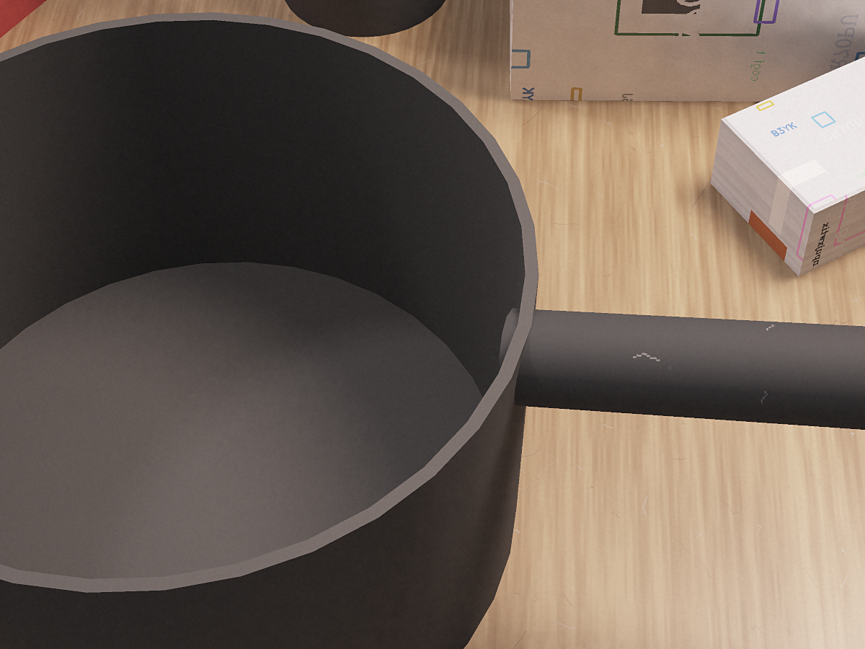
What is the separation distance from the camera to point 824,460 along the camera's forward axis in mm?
449

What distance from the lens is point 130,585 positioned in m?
0.319

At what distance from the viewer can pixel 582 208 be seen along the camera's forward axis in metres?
0.509

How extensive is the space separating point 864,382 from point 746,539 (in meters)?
0.109

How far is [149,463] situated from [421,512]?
5.11 inches

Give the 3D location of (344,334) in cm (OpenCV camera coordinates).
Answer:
(-2.5, 0.3, 47.4)

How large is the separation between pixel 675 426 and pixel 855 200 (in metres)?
0.086

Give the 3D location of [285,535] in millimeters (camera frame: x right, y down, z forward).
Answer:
(-38, 55, 431)

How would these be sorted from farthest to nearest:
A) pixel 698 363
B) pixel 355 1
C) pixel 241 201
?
1. pixel 355 1
2. pixel 241 201
3. pixel 698 363

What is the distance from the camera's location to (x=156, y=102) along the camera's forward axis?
44.2cm

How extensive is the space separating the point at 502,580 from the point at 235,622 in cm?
11.0

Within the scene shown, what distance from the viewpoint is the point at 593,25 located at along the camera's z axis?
51.3cm

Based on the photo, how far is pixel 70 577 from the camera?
0.320 meters

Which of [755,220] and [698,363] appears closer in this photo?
[698,363]

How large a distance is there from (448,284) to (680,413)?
0.114m

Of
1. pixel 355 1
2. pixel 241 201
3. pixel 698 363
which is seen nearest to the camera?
pixel 698 363

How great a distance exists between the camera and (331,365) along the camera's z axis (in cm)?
46.7

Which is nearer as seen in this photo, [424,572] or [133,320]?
[424,572]

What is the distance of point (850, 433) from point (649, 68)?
0.461ft

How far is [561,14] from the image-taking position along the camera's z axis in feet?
1.674

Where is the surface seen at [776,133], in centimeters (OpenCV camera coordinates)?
(10.2, -5.6, 48.7)

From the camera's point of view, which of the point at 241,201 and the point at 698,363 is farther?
the point at 241,201

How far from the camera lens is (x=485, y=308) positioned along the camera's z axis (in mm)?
432
